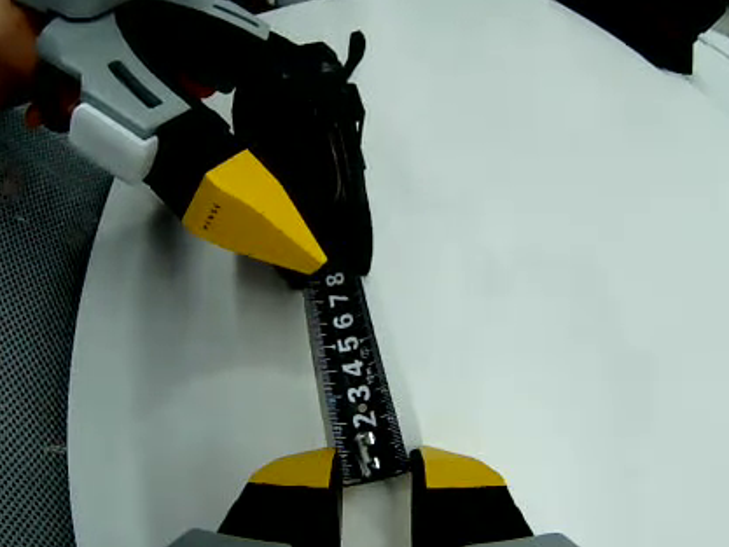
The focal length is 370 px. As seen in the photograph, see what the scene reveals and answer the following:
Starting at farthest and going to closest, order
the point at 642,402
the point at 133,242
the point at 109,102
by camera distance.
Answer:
the point at 133,242
the point at 642,402
the point at 109,102

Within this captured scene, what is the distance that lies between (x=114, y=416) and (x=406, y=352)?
14.6 cm

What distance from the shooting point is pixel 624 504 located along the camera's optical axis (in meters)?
0.100

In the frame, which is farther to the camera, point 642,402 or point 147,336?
point 147,336

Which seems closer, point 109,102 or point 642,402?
point 109,102

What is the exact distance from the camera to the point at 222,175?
110mm

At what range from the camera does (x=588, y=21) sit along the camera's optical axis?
328 millimetres

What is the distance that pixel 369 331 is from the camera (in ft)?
0.467

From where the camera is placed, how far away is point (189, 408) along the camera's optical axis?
144 millimetres

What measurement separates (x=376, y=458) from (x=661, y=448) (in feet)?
0.409

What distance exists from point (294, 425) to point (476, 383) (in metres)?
0.074

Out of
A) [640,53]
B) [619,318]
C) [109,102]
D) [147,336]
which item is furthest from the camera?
[640,53]

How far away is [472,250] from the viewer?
168mm

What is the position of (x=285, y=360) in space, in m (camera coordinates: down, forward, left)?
(0.037, 0.152, 0.033)

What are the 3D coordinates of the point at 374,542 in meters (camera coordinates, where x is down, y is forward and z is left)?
(0.099, 0.110, -0.003)

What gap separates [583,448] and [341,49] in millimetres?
347

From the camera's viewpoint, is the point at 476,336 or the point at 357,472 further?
the point at 476,336

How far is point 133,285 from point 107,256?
4.1cm

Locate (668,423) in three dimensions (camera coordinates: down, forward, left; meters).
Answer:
(0.068, 0.113, -0.134)

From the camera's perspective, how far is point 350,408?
0.120 meters

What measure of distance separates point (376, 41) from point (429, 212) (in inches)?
8.57

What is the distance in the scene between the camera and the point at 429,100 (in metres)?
0.232

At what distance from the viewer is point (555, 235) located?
0.551 feet
